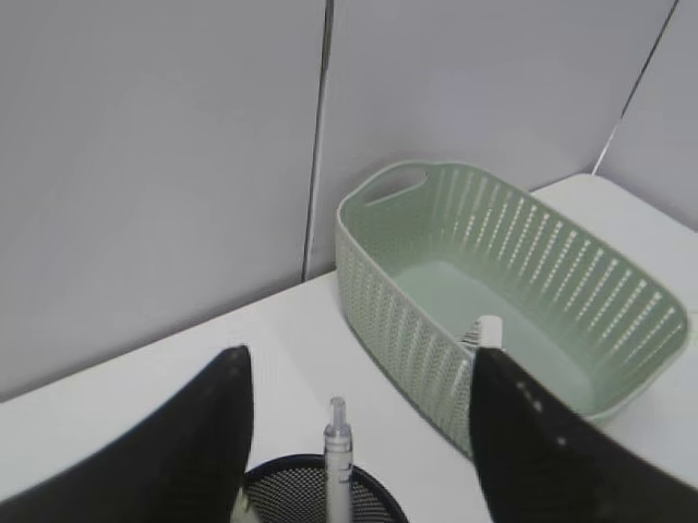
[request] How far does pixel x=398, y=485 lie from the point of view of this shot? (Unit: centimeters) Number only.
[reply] 31.6
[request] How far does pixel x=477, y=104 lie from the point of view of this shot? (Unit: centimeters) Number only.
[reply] 43.4
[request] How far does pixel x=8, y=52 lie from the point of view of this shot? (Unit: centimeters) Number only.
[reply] 22.4
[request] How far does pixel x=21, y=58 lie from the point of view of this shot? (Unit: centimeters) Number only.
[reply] 22.8
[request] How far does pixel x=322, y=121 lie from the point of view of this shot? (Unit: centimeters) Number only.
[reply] 35.0
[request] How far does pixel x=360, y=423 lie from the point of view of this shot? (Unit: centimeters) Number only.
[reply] 34.2
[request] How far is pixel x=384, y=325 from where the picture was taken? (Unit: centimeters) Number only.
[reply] 33.6
